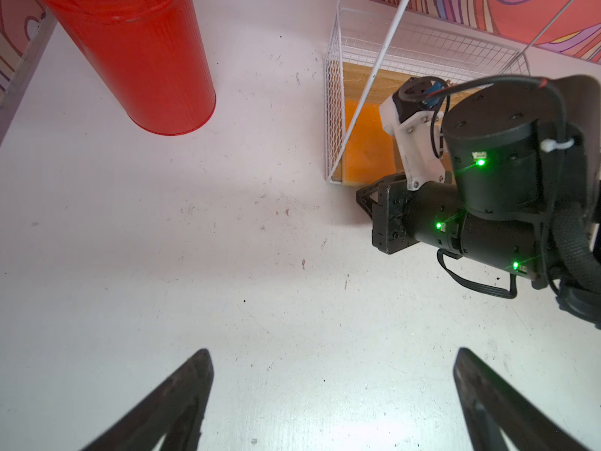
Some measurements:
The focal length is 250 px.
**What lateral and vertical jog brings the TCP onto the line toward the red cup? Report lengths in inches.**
Correction is 6.2 inches left and 4.7 inches up.

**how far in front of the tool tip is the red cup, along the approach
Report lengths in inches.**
About 7.4 inches along the axis.

